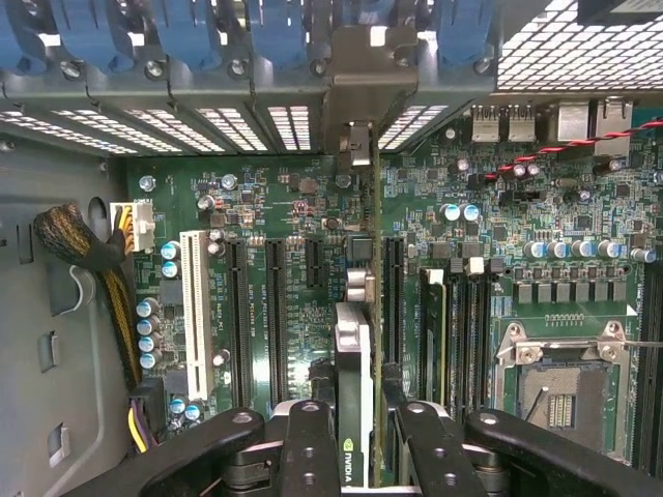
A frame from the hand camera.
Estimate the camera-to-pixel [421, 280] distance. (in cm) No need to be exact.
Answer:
22
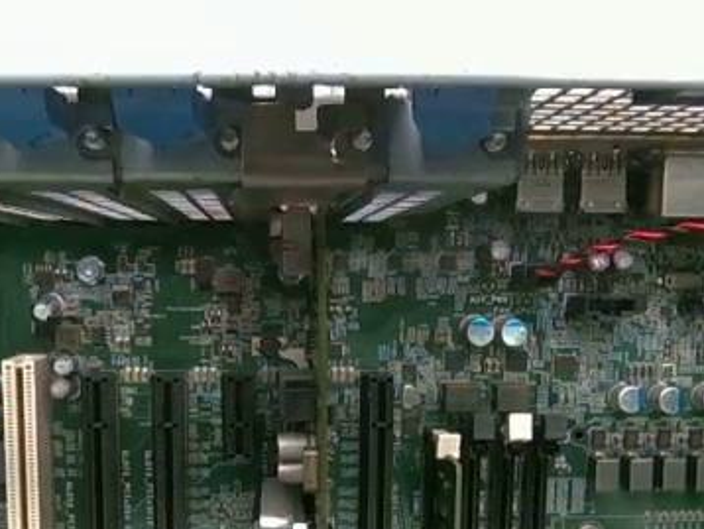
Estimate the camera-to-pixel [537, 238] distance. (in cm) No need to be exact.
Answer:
24
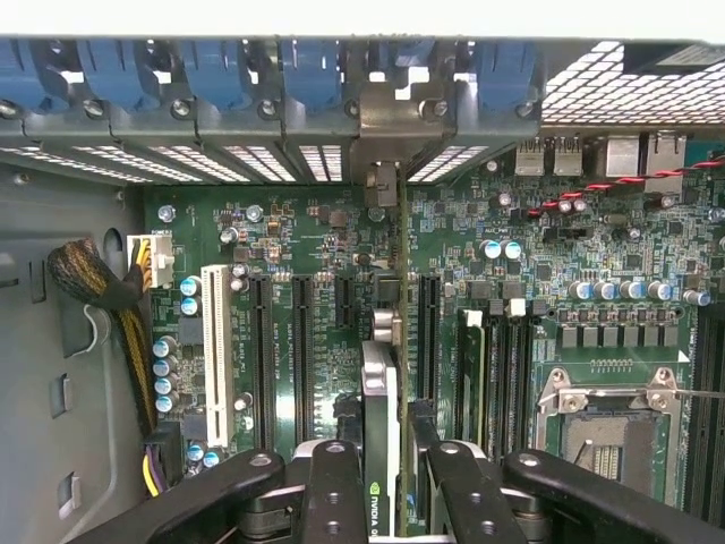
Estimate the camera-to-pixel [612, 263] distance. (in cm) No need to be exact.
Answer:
22
